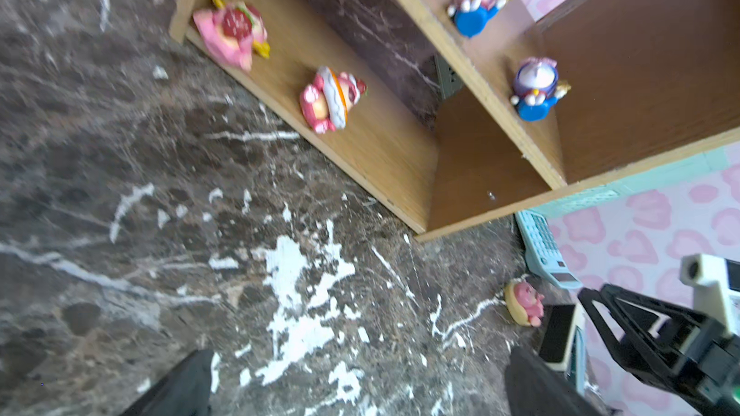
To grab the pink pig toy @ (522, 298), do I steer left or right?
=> Right.
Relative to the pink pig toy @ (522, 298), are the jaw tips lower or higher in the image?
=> Lower.
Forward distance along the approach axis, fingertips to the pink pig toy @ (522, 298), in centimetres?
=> 27.3cm.
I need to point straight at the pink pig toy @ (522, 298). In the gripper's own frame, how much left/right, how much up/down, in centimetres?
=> 23.6cm right, 24.7cm down.
